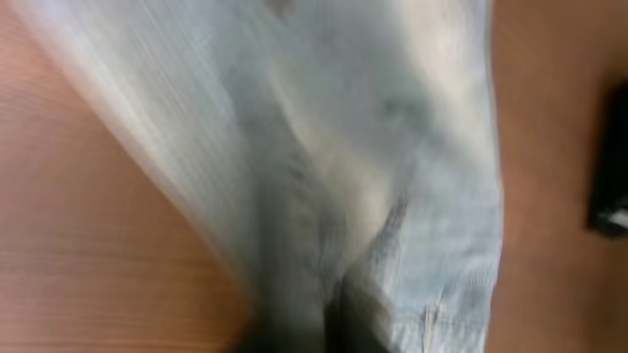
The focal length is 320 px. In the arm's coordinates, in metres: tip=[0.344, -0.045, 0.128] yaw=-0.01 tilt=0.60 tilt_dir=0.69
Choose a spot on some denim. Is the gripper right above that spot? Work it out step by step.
Denim: pixel (297, 111)
Where the gripper would land: (218, 210)
Offset right in the image ≈ 0.060 m
Offset up in the image ≈ 0.071 m
Image right, in the arm's axes = (cos(yaw), sin(yaw)) = (cos(-0.01), sin(-0.01)) = (1.000, -0.010)
Image up, in the arm's axes = (-sin(yaw), cos(yaw)) = (0.010, 1.000)
Move = offset right * image right + offset up * image up = 0.060 * (1.000, -0.010) + 0.071 * (0.010, 1.000) = (0.061, 0.070) m
Goal = tip + move = (0.344, -0.045) + (0.061, 0.070) = (0.405, 0.025) m
Distance to move = sqrt(0.061^2 + 0.070^2) = 0.093 m
Lined up (within 0.02 m)? 0.093 >= 0.02, so no
